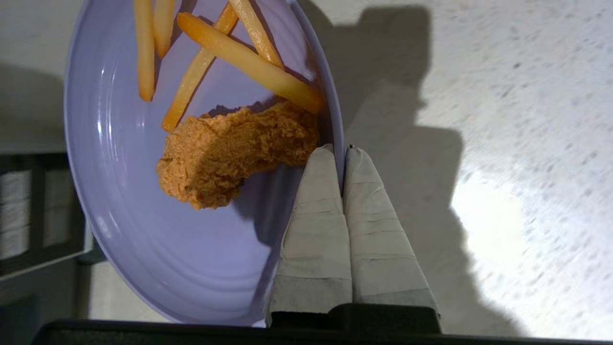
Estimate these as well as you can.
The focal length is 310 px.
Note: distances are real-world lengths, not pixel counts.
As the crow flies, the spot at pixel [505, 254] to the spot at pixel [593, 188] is 0.06 m.
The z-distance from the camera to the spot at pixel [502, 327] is 0.20 m.
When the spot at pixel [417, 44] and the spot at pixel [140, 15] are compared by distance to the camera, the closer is the spot at pixel [140, 15].
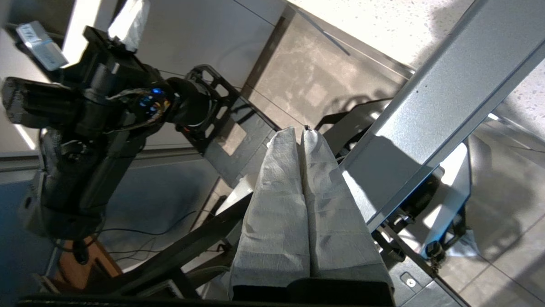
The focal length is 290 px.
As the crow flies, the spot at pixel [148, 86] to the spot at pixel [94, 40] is 0.09 m.
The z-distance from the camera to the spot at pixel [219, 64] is 1.15 m.
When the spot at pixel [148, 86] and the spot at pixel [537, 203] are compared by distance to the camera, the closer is the spot at pixel [148, 86].
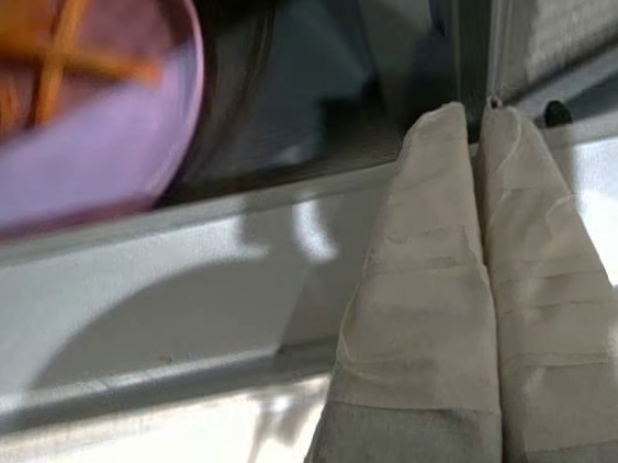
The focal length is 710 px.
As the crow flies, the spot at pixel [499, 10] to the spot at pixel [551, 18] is 0.04 m.
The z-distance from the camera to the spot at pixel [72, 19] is 0.39 m.
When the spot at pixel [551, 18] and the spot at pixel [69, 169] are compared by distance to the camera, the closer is the spot at pixel [551, 18].
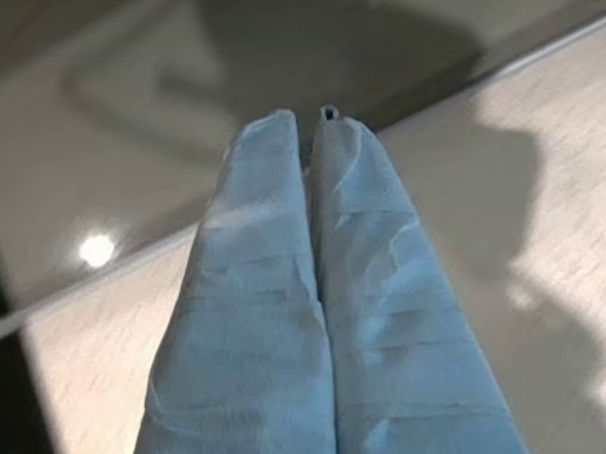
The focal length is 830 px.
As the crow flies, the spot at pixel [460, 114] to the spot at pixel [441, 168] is 0.03 m.
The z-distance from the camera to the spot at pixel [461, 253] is 0.40 m.
